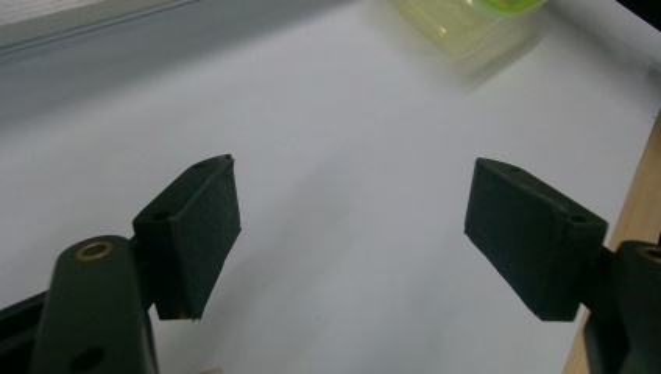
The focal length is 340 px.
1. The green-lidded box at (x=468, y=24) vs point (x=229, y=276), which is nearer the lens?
Point (x=229, y=276)
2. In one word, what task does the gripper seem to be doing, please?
Reaching
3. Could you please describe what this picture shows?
Two dark gripper fingers are held open above a plain white surface, with part of a clear yellowish container with a green top at the upper edge and a strip of wood on the right.
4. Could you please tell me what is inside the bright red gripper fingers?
The gripper fingers are actually black or very dark, not red, and there is nothing between them.
